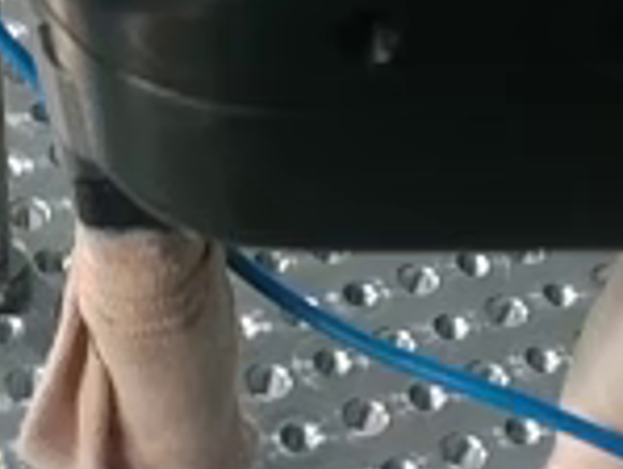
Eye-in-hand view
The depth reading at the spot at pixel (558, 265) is 280 mm.
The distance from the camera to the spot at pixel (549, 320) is 269 mm.
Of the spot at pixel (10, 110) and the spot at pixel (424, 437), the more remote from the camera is the spot at pixel (10, 110).
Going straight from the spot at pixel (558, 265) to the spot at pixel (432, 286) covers 30 mm.
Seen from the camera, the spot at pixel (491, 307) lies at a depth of 269 mm.
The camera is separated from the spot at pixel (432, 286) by 271 mm.
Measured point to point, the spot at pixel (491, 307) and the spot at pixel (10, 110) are 115 mm apart.
